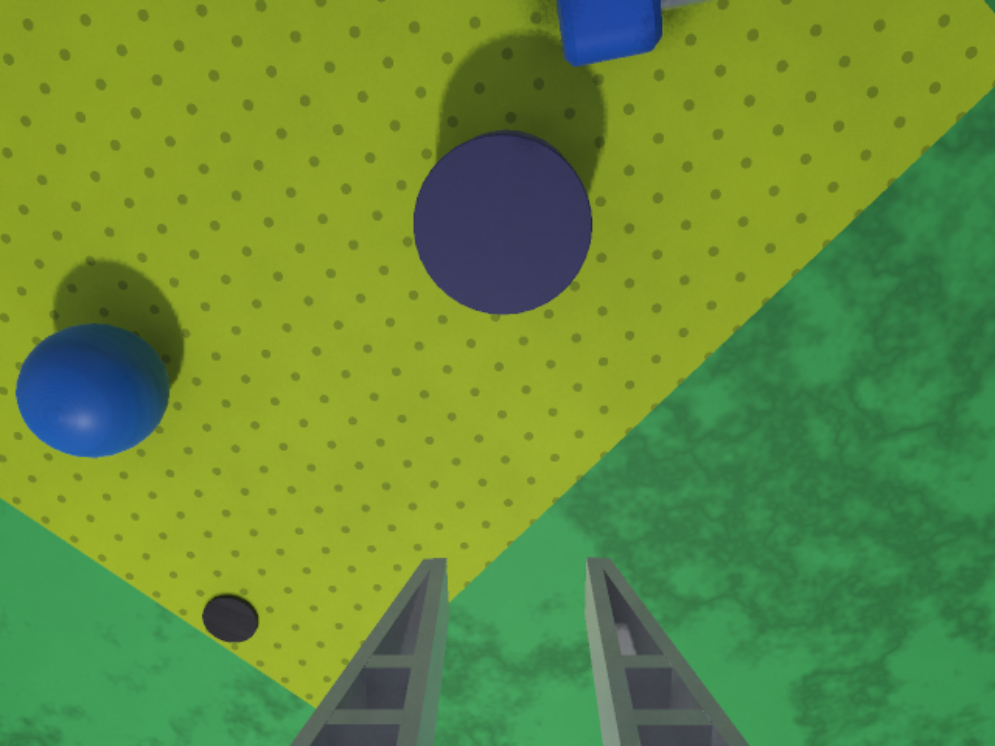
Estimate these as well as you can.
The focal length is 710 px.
Horizontally, the coin located at column 230, row 619 is offset from the gripper to the left.
The move that takes the tool tip to the point at column 837, row 83, in its own frame, is 8.7 cm right, 7.4 cm up and 12.3 cm forward.
Using the gripper's own axes, the move from the fingertips to the cylinder located at column 502, row 223 is 0.3 cm left, 4.0 cm up and 9.0 cm forward.
